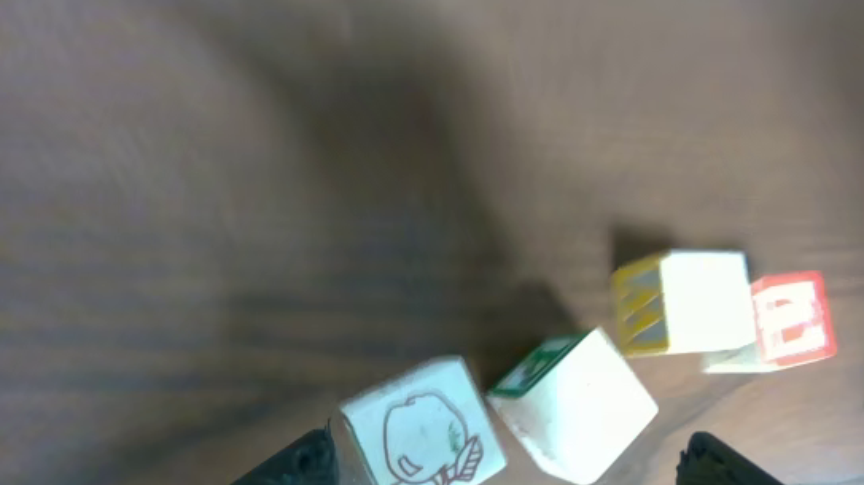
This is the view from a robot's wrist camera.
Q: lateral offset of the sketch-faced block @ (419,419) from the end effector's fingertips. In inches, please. 0.8 in to the left
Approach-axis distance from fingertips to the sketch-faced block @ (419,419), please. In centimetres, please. 2.4 cm
